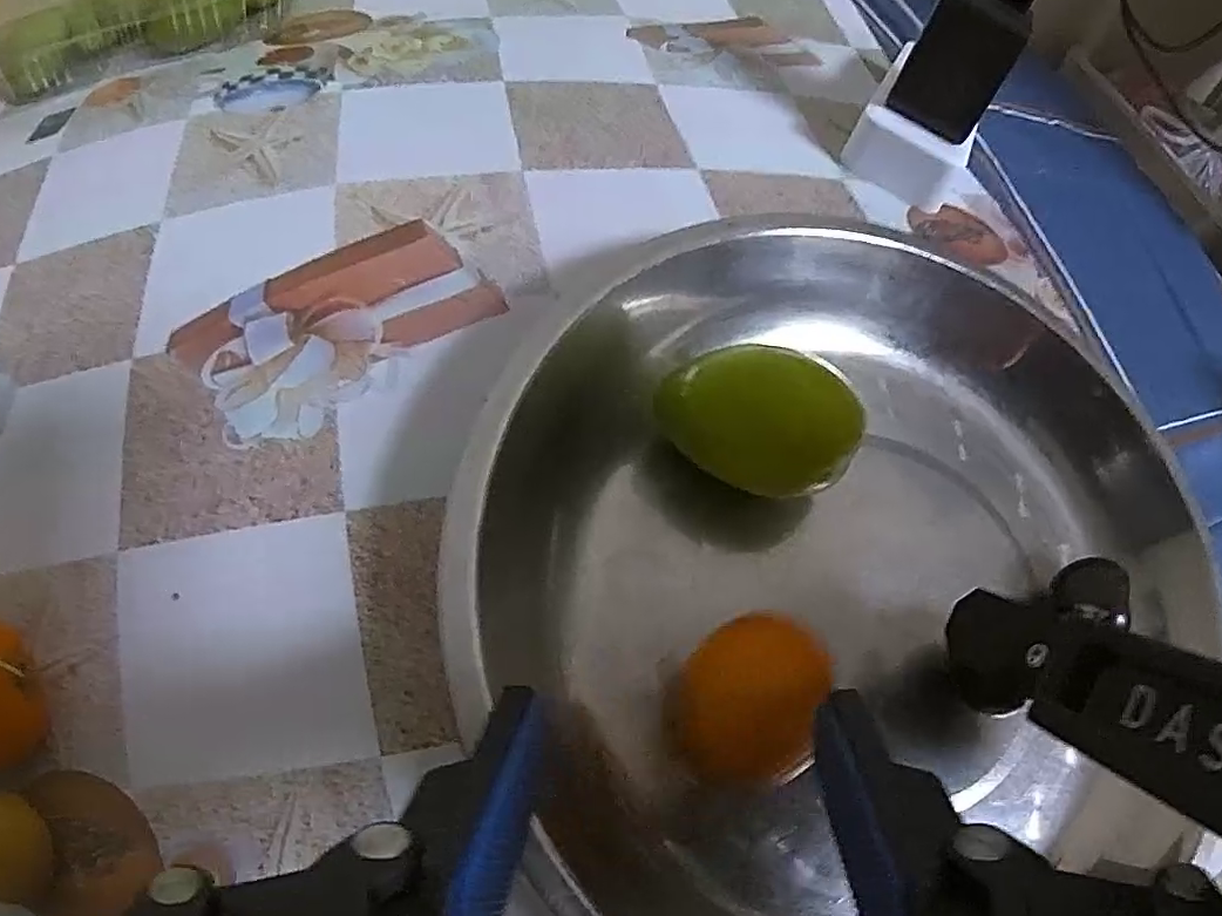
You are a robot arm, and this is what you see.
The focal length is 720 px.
Operator: What's the grasp width for the green mango located at 774,422, in mm?
Robot: 50
Operator: What's the length of the vector from the orange located at 748,692 to the green mango located at 774,422, in mm?
Robot: 69
Operator: Give me the range from the camera to the orange located at 748,692. (Unit: mm)
Robot: 136
Operator: Checking: how far is the green mango located at 774,422 from my camera right now, in mm?
Robot: 173
